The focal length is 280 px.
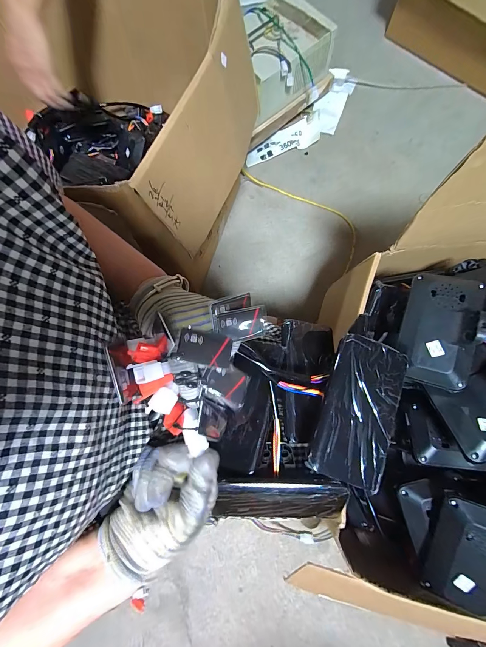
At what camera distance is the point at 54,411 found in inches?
7.17

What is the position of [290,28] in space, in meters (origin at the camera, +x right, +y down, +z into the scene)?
(0.137, -0.849, 0.811)

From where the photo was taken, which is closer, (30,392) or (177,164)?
(30,392)

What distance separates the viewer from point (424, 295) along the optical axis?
415 mm

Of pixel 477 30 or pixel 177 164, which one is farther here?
pixel 477 30

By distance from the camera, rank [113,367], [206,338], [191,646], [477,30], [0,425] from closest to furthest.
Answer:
[0,425] < [113,367] < [206,338] < [191,646] < [477,30]

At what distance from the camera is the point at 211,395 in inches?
10.60

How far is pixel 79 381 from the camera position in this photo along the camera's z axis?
199 mm

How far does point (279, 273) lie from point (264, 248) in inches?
3.83

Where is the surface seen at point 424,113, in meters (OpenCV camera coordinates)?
(0.661, -0.769, 1.030)

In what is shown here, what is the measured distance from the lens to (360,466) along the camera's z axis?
1.037 ft

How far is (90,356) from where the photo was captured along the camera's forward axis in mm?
210

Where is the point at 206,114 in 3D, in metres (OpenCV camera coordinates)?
(-0.062, -0.353, 0.476)

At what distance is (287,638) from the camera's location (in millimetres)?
716

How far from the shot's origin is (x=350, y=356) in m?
0.33

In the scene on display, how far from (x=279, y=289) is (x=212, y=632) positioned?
93.8 centimetres

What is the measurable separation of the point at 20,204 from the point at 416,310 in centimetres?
46.1

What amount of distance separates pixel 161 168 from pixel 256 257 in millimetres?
511

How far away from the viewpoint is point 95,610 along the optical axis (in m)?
0.24

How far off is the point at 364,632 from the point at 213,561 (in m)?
0.43

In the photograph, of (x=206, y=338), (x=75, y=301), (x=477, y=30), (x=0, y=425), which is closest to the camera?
(x=0, y=425)

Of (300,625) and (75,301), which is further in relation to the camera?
(300,625)

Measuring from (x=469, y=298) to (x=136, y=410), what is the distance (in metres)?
0.45
